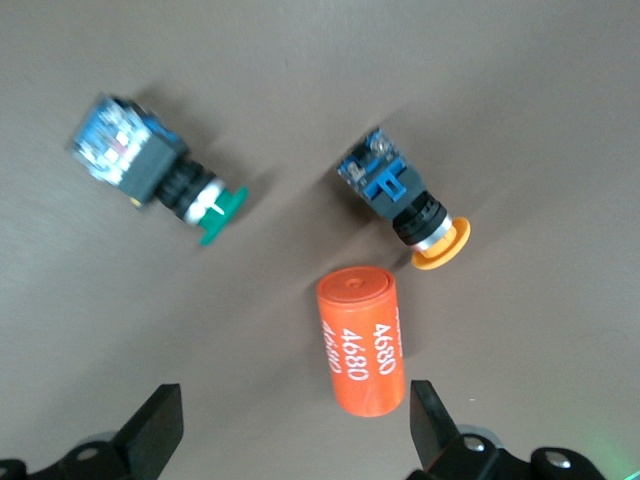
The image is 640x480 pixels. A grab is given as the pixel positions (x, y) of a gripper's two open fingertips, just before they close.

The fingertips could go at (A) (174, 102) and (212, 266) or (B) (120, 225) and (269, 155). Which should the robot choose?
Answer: B

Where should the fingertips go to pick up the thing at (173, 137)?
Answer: [[134, 218], [201, 124]]

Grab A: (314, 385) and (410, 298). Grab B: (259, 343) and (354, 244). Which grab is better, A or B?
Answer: A

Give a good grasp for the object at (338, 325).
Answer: [[305, 341], [408, 321]]

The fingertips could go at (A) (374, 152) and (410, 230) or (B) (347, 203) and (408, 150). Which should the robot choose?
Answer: B

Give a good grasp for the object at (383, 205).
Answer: [[363, 227], [427, 163]]

